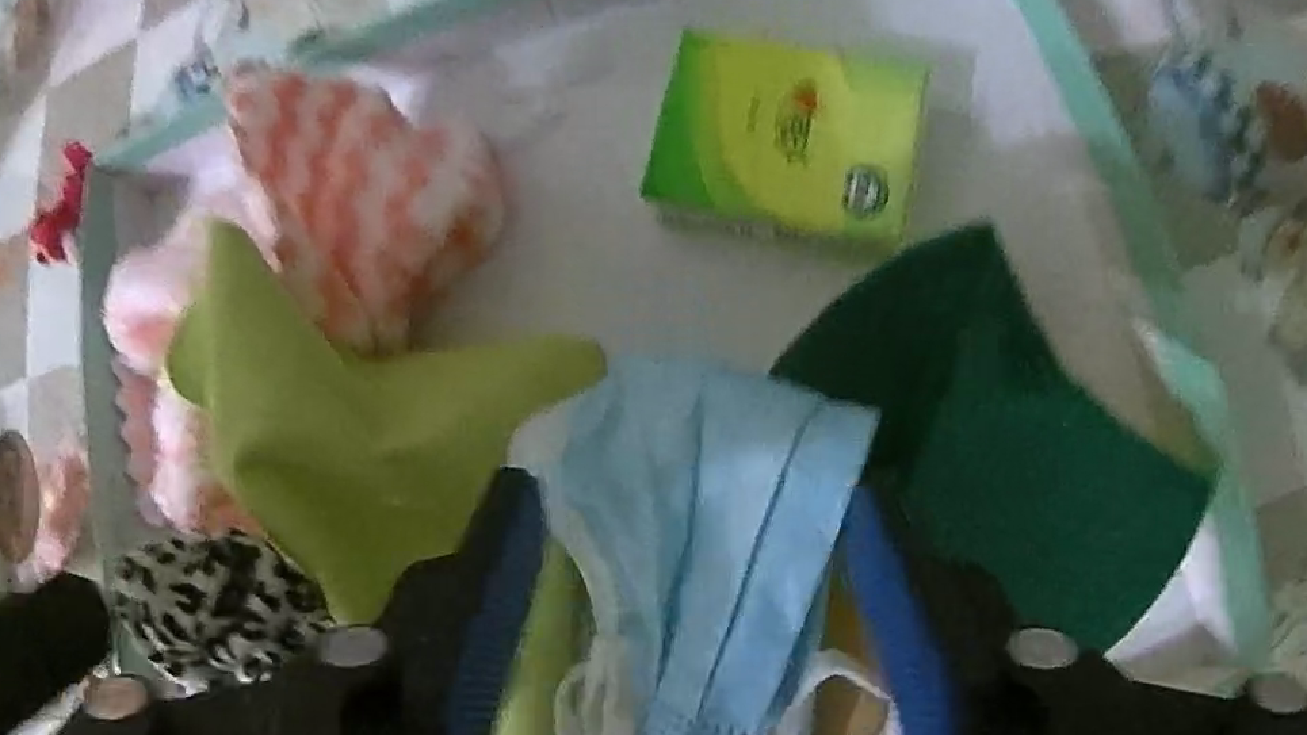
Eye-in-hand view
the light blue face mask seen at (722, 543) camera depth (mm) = 149
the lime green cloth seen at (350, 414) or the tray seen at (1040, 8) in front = lime green cloth
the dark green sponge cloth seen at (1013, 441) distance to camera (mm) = 161
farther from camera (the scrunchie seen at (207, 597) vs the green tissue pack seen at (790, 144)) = green tissue pack
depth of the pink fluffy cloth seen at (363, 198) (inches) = 8
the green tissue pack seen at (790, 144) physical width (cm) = 6
